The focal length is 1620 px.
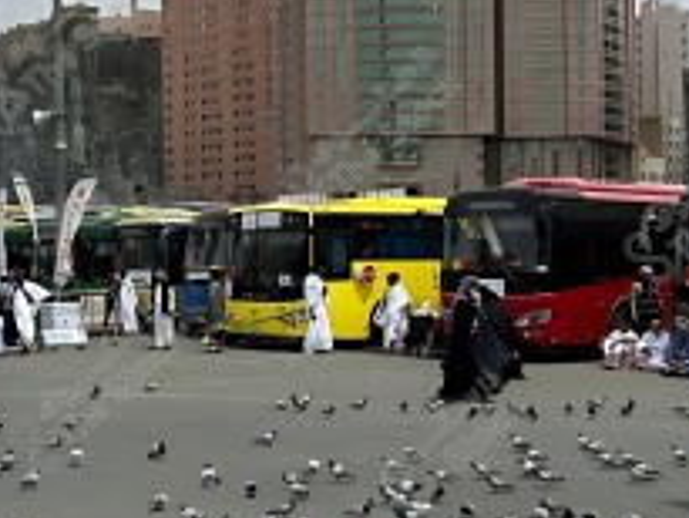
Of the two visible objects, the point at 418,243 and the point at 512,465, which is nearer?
the point at 512,465

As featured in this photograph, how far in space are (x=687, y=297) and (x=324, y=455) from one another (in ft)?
37.0

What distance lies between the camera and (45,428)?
618 inches

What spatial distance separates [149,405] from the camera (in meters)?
18.3

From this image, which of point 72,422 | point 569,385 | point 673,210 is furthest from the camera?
point 673,210

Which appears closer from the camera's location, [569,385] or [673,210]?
[569,385]

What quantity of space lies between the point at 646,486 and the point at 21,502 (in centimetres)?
457

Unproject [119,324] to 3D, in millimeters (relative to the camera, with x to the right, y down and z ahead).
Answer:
(-4555, 1333, 32521)

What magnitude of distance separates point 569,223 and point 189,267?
8.06m

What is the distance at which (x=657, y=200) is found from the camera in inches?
1124

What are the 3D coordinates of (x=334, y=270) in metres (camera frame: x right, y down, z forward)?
(-0.19, 0.21, 28.50)

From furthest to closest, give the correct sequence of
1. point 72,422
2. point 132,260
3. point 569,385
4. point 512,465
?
point 132,260 > point 569,385 > point 72,422 > point 512,465

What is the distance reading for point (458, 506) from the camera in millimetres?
11050

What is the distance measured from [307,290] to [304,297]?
0.50 meters

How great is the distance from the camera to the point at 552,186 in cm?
2624

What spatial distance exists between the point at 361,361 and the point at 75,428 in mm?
10157

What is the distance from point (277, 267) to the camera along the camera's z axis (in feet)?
93.2

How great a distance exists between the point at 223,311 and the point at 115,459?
15434 mm

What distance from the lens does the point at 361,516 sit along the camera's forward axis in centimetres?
1053

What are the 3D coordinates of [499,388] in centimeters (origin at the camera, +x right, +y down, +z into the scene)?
(174, 148, 1880)

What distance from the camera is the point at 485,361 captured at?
61.5 ft

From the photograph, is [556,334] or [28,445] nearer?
[28,445]

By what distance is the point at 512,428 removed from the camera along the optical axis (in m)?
15.9
